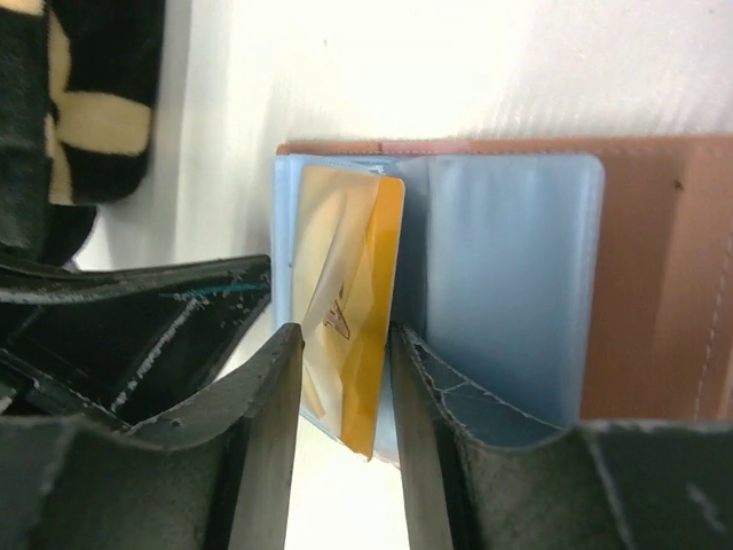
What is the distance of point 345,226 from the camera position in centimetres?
14.4

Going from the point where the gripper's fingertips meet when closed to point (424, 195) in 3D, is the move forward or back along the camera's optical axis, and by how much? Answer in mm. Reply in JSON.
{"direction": "back", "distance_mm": 22}

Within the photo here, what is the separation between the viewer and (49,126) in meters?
0.244

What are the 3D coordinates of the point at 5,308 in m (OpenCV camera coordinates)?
(-0.113, 0.011, 0.150)

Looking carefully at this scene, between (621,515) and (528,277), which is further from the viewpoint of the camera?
(528,277)

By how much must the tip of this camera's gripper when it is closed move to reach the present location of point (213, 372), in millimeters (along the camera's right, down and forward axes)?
(-51, 20, 35)

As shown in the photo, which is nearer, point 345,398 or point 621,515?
point 621,515

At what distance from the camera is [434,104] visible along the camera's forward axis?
138 mm

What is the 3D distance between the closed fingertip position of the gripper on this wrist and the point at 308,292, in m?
0.021

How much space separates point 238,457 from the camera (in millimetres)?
74

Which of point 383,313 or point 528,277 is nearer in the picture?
point 528,277

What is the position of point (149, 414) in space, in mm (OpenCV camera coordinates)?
(-77, 49, 172)

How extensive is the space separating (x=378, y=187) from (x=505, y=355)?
0.053 meters

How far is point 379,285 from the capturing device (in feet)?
0.440

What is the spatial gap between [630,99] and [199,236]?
0.221 metres

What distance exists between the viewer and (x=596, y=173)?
0.315ft

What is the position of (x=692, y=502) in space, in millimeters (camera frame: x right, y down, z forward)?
(20, 14, 31)

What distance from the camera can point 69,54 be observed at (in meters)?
0.244

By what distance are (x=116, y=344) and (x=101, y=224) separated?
0.289 m

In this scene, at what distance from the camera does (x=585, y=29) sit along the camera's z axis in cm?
10.6

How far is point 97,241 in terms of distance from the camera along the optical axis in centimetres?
42.7

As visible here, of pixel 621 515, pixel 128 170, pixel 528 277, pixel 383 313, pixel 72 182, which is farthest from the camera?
pixel 128 170

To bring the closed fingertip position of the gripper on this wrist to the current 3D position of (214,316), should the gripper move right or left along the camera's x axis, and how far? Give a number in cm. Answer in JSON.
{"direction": "left", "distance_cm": 5.0}

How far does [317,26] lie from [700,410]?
0.520 feet

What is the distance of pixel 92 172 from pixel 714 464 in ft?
1.039

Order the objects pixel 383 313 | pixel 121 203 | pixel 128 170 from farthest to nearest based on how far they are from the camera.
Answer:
pixel 121 203
pixel 128 170
pixel 383 313
